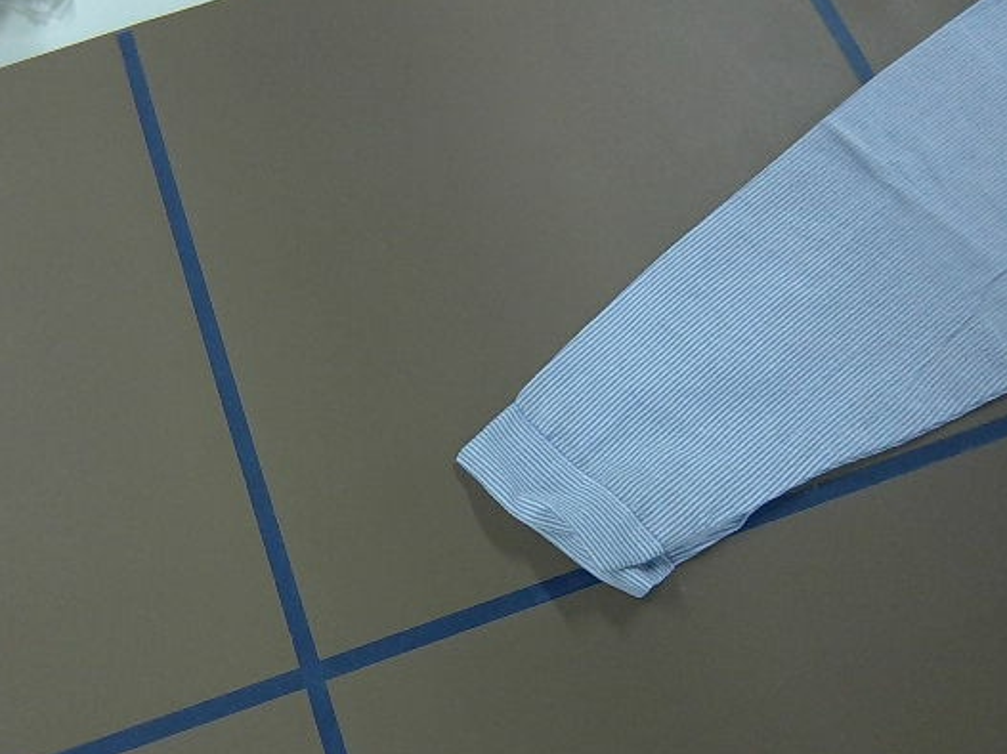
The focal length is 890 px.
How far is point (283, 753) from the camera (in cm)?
42.5
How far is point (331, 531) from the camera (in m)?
0.45
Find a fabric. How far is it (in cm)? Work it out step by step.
Position in the image: (835, 314)
Opposite edges: (728, 202), (920, 432)
Apparent size = √((920 - 728)² + (432 - 202)²) = 300 px
Real size ≈ 15.7 cm
Distance = focal length × real size / apparent size = 890 × 15.7 / 300 = 46.6 cm
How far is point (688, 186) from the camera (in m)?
0.50
